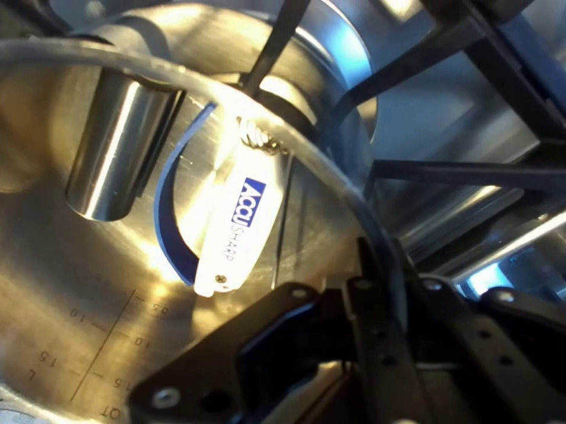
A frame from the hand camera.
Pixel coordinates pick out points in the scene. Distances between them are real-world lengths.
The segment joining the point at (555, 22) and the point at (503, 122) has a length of 5.7 centimetres.
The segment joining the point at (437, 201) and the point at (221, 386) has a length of 21.9 centimetres.
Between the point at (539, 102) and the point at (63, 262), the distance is 25.0 centimetres.
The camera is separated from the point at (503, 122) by 25.7 centimetres.
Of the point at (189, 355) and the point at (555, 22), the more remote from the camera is the point at (555, 22).
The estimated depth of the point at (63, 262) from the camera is 22.1 centimetres.
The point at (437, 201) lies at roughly 27.3 centimetres from the camera.
